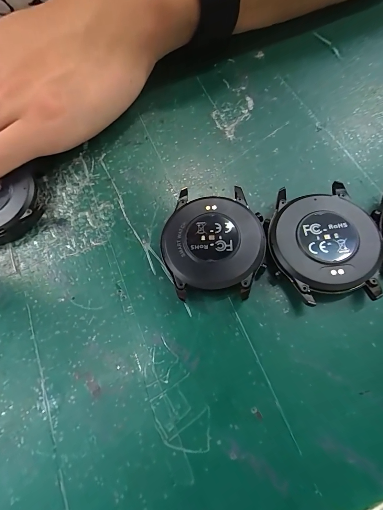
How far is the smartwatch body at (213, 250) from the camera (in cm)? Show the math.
Edges: (184, 188), (184, 301)
Actual size ≈ 5.0 cm
Size in the image = 301 - 188 = 113 px
Focal length ≈ 270 px
Distance from the camera = focal length * actual size / size in the image = 270 * 5.0 / 113 = 11.9 cm
